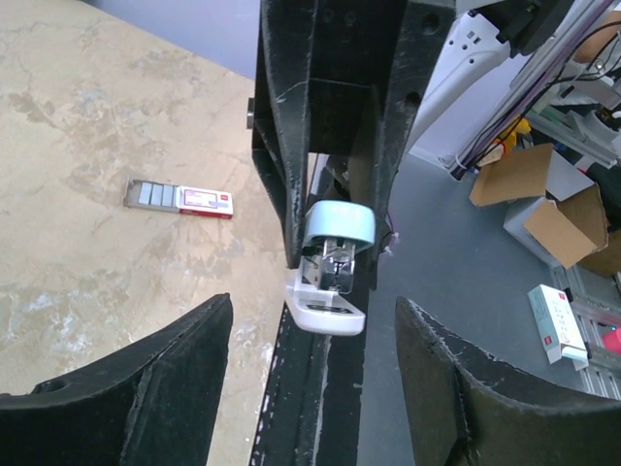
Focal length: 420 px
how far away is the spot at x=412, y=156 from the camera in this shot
around 84.4 cm

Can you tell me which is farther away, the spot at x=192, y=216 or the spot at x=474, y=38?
the spot at x=192, y=216

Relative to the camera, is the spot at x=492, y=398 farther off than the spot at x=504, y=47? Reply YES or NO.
NO

